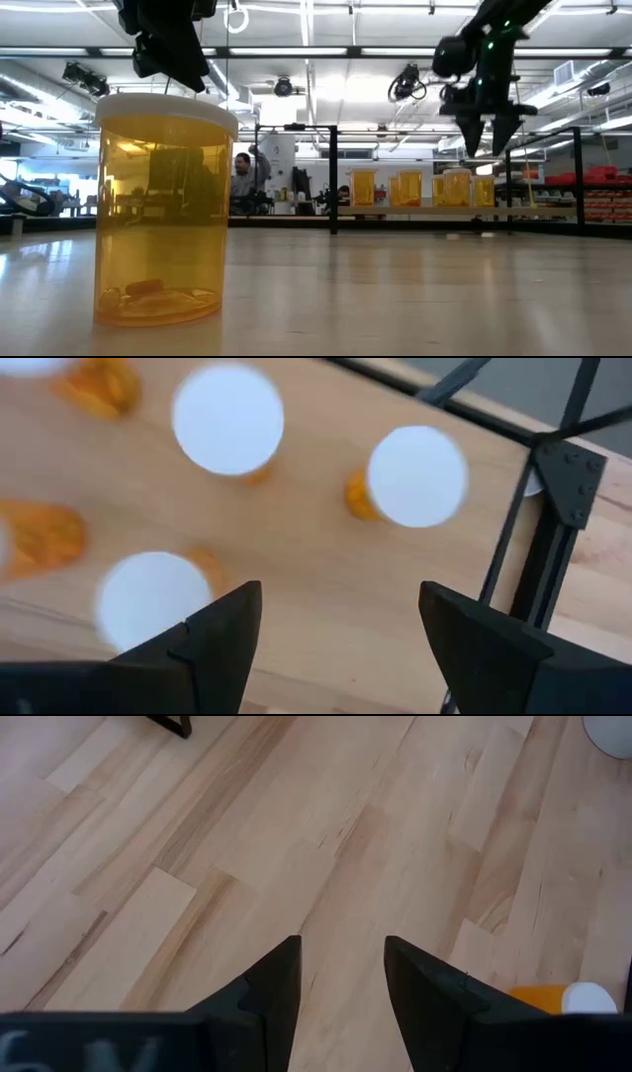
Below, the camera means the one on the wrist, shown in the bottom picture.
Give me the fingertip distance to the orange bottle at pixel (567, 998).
About 9.5 inches.
